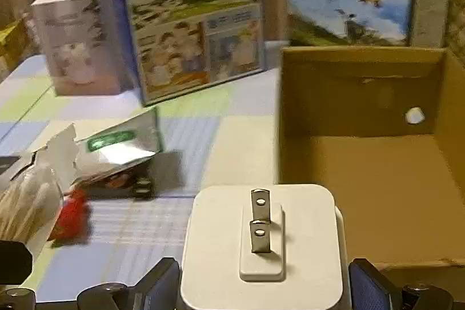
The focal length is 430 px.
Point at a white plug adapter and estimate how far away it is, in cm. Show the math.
Location: (263, 283)
Opposite edges: (182, 267), (347, 267)
Span in the image = 347 - 182 = 165 px
Physical span ≈ 5.1 cm
Depth = focal length × physical span / span in the image = 430 × 5.1 / 165 = 13.3 cm
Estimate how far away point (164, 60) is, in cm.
62.8
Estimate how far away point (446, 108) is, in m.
0.503
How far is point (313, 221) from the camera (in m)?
0.139
